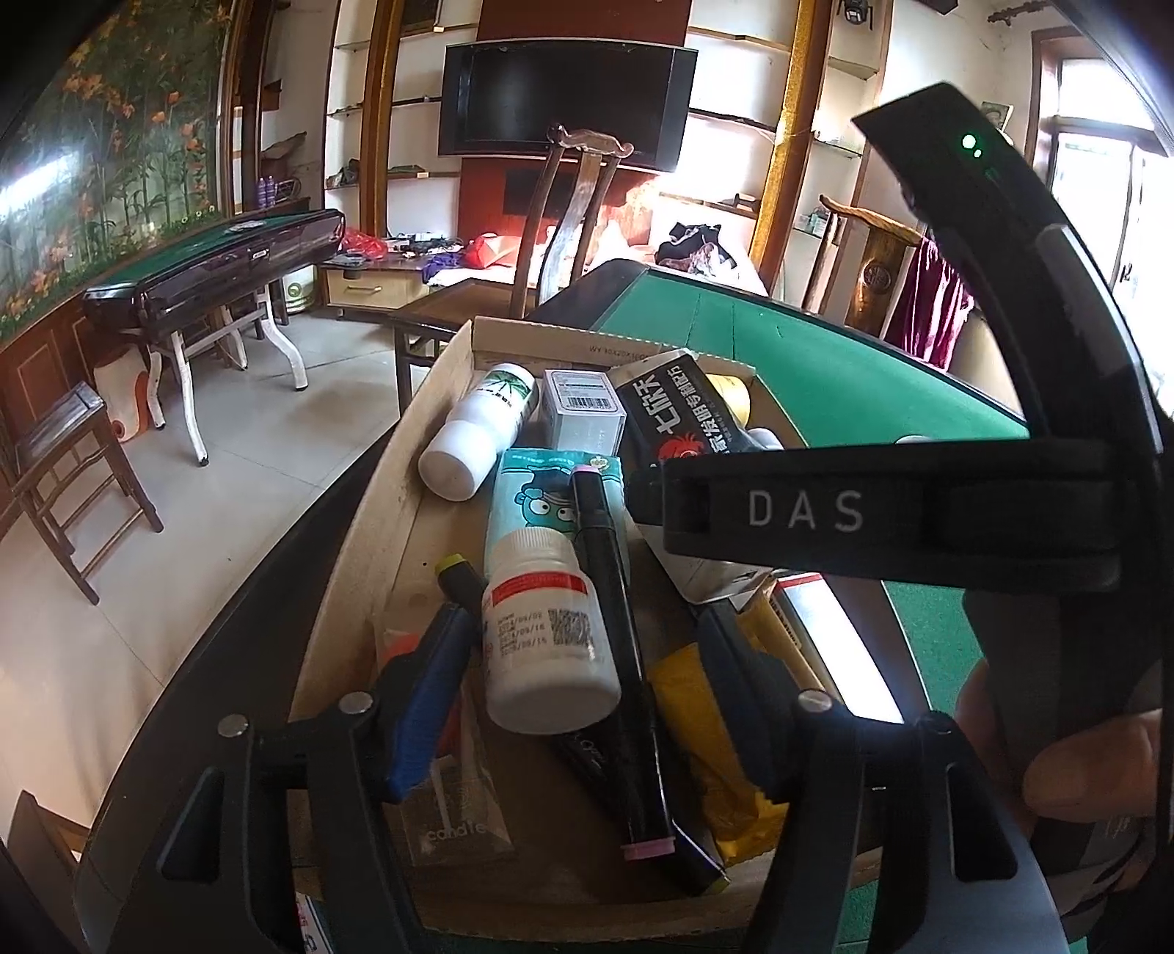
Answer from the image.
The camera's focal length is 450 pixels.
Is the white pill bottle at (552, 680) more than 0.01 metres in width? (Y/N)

Y

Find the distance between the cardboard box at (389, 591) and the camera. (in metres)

approx. 0.159 metres

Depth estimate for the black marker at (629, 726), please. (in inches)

approx. 4.3 inches

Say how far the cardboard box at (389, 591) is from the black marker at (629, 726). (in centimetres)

approx. 10.3 centimetres

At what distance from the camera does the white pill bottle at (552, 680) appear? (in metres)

approx. 0.098 metres

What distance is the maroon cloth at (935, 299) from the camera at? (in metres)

approx. 0.902 metres

